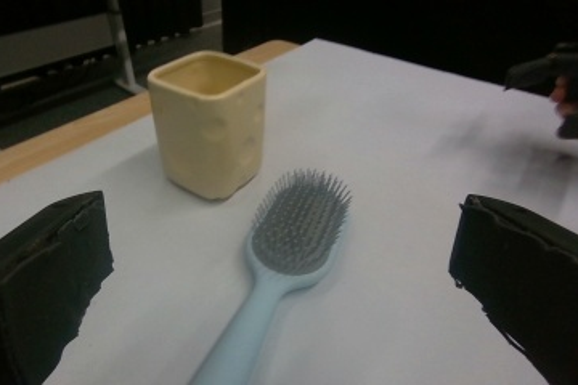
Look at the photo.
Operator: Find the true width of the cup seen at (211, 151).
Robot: approx. 9.9 cm
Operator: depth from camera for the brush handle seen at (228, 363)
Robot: approx. 19.7 cm
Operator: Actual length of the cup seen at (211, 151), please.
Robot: approx. 14.0 cm
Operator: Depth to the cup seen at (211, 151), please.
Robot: approx. 29.3 cm
